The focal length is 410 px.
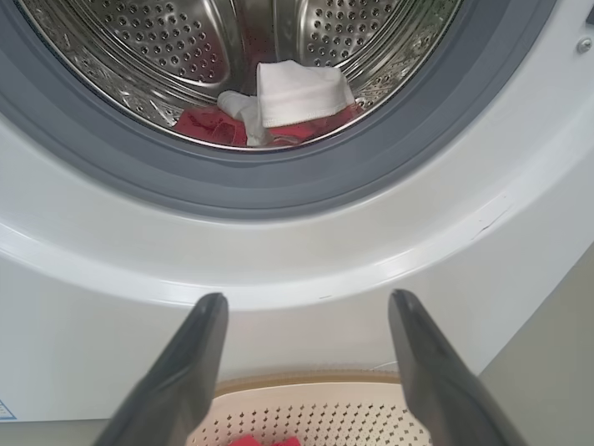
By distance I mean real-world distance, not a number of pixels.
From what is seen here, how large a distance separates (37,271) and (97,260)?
3.8 cm

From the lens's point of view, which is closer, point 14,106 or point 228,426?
point 14,106

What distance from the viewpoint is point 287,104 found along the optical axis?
329mm

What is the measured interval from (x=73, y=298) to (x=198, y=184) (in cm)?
13.3

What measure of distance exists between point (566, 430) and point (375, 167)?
0.503 metres

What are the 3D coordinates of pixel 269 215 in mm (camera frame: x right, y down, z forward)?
(-20, -4, 303)

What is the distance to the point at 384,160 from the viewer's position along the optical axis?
278mm

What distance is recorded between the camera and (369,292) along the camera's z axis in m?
0.344

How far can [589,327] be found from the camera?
66.7cm

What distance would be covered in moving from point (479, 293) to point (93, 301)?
0.326m

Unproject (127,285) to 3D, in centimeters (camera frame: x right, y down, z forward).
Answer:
(-13.0, 4.8, 31.4)

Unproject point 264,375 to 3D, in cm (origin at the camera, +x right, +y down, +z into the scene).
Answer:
(-3.1, 15.0, 39.5)

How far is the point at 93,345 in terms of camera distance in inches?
13.84

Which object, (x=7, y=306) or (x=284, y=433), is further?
(x=284, y=433)

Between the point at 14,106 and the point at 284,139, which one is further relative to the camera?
the point at 284,139

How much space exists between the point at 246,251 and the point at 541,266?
25.5 centimetres

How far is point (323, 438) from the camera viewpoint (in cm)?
45.3

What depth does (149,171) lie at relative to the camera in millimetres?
270

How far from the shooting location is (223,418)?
0.387 m

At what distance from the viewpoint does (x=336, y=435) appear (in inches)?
17.80

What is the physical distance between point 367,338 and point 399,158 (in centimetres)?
19.6
